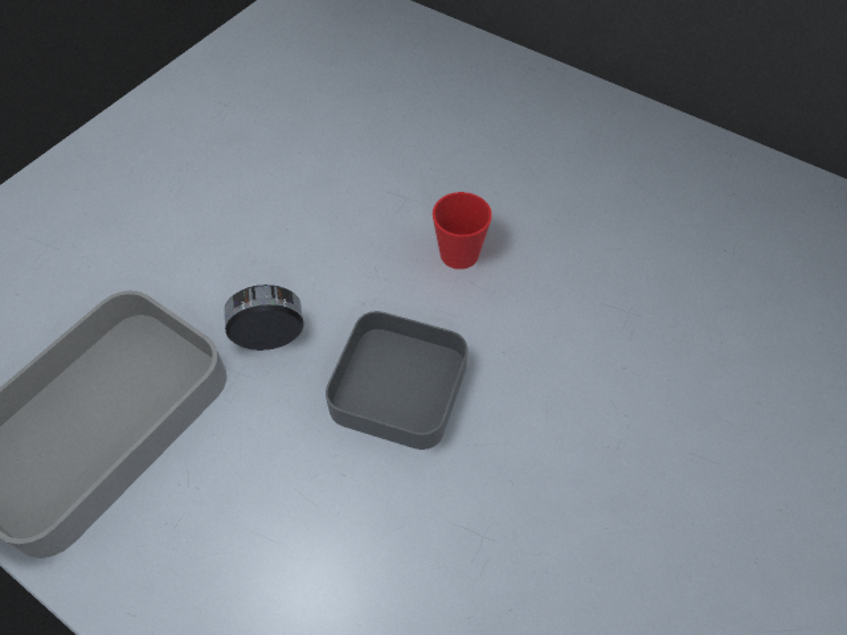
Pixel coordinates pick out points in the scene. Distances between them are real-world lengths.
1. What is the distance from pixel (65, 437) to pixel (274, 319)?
25.4 centimeters
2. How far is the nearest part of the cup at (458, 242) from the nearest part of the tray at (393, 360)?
10.5 centimeters
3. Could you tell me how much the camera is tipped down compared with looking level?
56°
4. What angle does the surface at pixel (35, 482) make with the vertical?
90°
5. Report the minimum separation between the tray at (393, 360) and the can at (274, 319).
5.4 centimeters
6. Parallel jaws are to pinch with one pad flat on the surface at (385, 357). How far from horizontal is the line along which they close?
90°
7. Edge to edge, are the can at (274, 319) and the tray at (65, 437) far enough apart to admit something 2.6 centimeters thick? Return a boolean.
False
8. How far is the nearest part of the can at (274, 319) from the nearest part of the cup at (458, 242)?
17.9 centimeters
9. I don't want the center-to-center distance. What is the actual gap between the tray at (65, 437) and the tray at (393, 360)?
12.1 centimeters
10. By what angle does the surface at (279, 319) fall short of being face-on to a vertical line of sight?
90°
